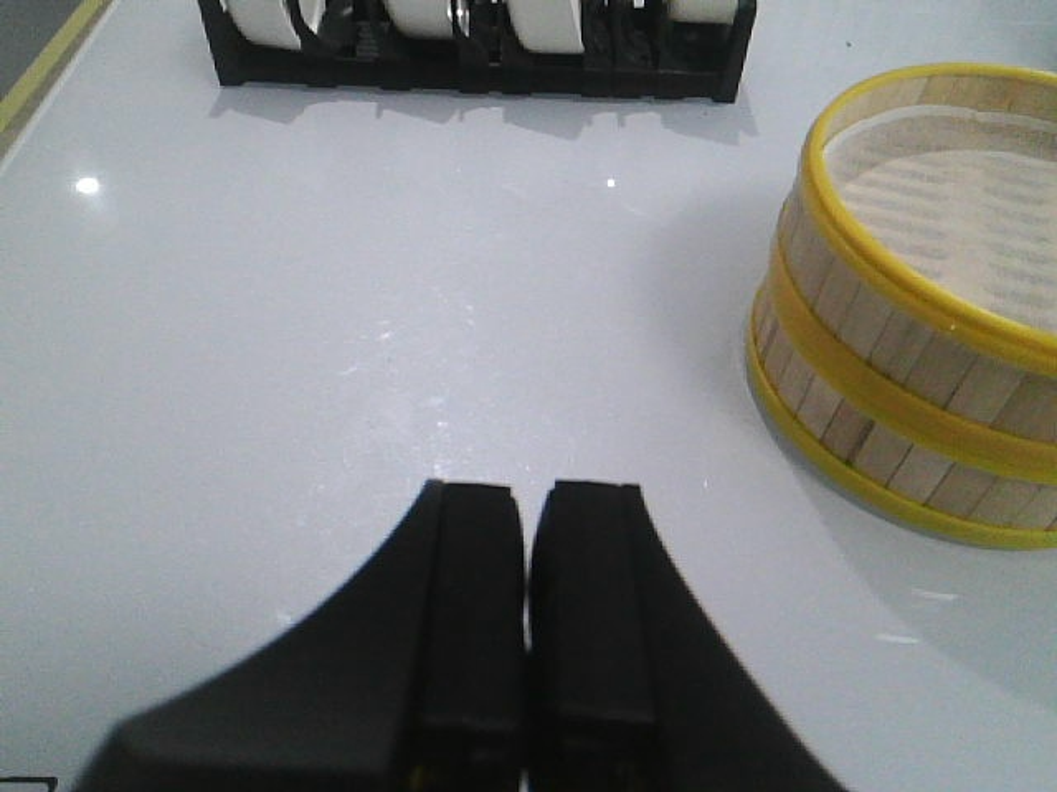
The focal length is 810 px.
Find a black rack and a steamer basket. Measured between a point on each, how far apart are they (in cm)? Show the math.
Black rack: at (639, 53), depth ≈ 64.0 cm
Steamer basket: at (904, 322), depth ≈ 32.9 cm
Gap across the image ≈ 23.5 cm
Depth gap = 64.0 - 32.9 = 31.1 cm
Total distance = √(gap across the image² + depth gap²) = √(23.5² + 31.1²) = 39.0 cm
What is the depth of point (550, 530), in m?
0.104
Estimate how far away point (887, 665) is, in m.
0.346
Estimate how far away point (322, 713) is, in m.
0.068
